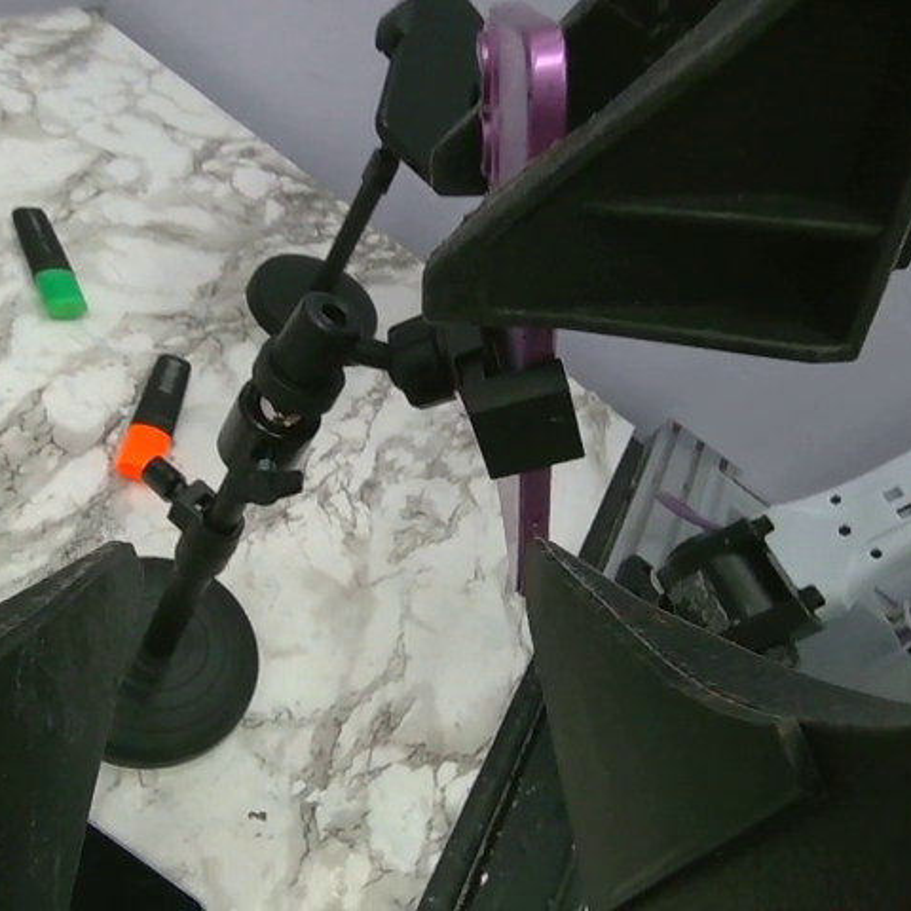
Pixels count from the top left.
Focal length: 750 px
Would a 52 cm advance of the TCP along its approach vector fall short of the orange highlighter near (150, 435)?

no

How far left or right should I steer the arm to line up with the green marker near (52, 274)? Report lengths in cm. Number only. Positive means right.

-21

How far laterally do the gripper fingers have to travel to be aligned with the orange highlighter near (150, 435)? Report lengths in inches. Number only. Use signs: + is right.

-5

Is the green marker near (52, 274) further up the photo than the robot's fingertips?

yes

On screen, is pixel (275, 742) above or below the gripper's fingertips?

below

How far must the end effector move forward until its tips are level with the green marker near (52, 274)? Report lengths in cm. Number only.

34

